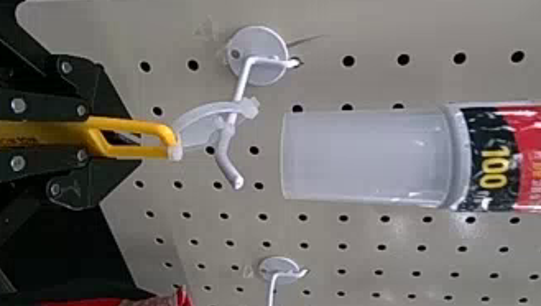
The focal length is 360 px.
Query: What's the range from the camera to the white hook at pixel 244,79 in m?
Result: 0.168
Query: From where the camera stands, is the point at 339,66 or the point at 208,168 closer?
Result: point at 339,66
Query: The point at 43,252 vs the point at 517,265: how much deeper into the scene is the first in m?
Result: 0.101
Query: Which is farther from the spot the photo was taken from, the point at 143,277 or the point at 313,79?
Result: point at 143,277
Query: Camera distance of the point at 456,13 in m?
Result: 0.168
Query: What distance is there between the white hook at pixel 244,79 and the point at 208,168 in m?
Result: 0.093
